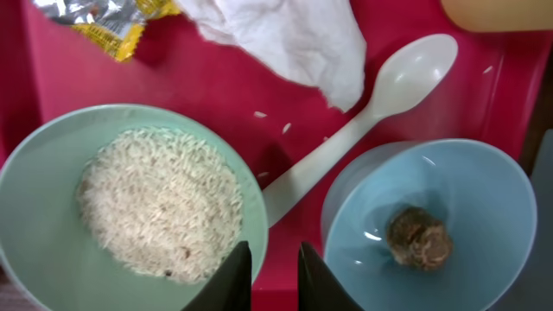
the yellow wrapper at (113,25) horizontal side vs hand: left
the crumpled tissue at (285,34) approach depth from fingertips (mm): 76
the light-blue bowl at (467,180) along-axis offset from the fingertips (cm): 7.7
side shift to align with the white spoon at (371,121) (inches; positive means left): -2.2
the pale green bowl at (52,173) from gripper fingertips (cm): 11.8
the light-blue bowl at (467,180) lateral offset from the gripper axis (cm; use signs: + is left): -11.8
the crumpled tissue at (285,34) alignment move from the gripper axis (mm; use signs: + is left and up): -5, 66
